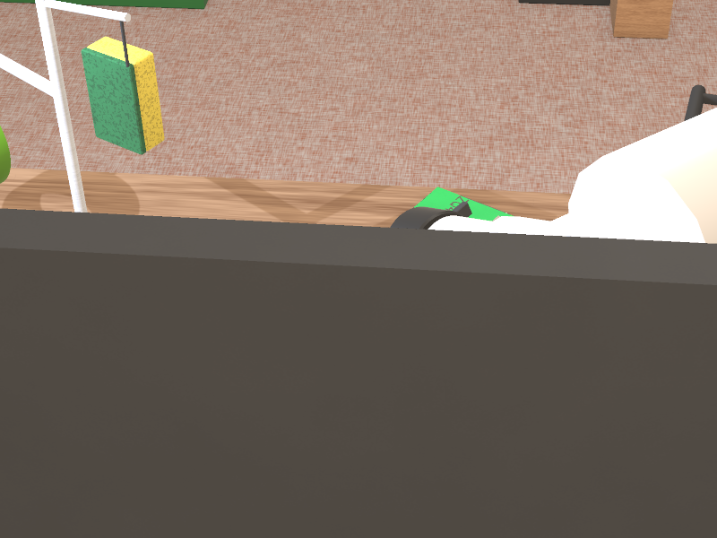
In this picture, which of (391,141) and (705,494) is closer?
(705,494)

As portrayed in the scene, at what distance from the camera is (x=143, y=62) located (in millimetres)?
1035

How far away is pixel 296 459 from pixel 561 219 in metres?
0.32

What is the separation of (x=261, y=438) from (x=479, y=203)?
0.98m

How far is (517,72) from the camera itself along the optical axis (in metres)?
2.95

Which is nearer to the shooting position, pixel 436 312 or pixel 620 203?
pixel 436 312

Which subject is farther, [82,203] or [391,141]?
[391,141]

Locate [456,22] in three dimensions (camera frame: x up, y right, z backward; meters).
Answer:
(0.614, 0.245, -3.155)

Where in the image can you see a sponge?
(123,95)

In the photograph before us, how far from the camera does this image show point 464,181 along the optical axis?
2.60 meters

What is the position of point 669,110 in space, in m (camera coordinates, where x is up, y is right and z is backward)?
(0.351, 0.690, -2.808)

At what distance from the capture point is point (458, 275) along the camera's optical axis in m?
0.37

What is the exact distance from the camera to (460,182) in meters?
2.60

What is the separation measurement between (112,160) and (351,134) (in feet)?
1.69

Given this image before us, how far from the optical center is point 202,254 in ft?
1.23

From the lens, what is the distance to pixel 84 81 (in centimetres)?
295.1

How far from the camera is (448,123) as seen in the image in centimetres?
278.0

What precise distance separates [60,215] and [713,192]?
0.871ft
